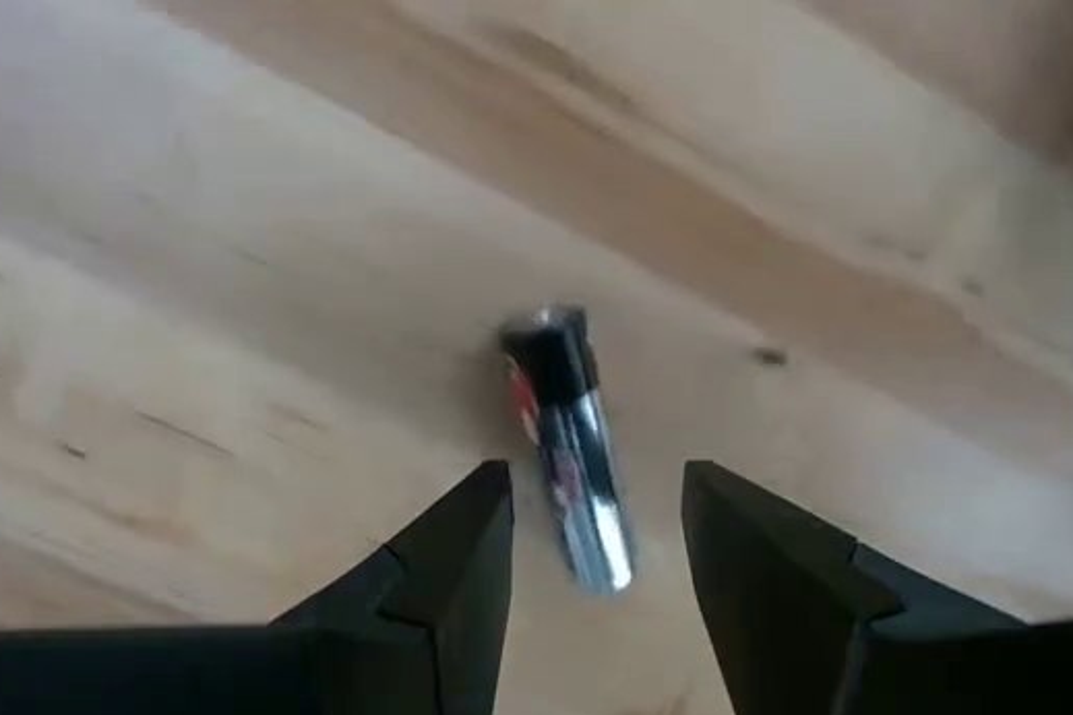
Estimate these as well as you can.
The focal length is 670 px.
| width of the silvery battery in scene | 12 millimetres. |
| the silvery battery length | 53 millimetres. |
